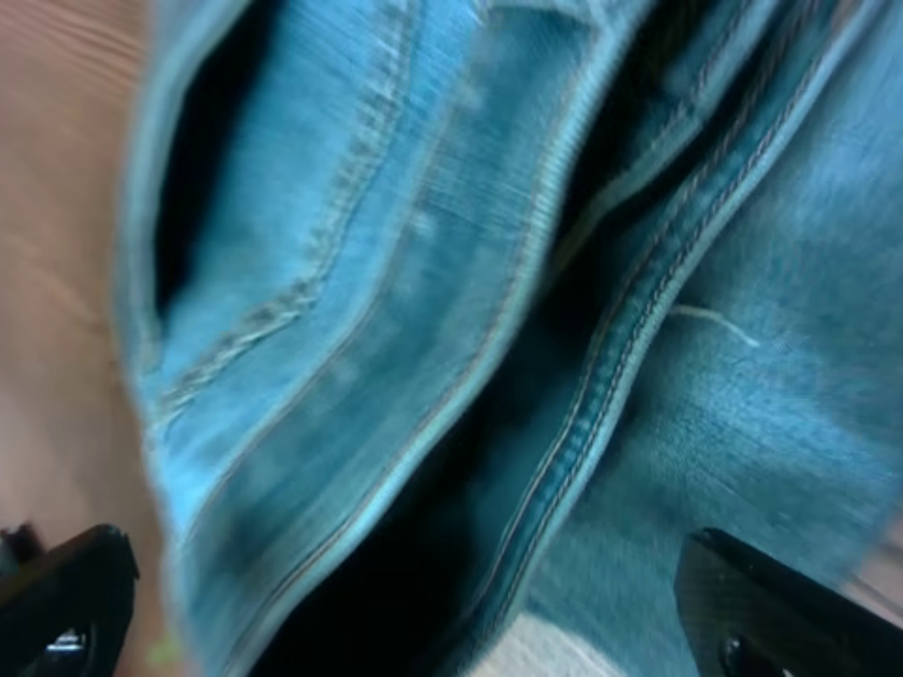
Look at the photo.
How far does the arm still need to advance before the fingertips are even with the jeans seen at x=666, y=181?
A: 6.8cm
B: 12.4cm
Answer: A
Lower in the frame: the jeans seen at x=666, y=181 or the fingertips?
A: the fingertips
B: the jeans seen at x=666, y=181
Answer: A
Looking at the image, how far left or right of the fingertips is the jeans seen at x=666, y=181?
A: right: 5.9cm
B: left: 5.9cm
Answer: A
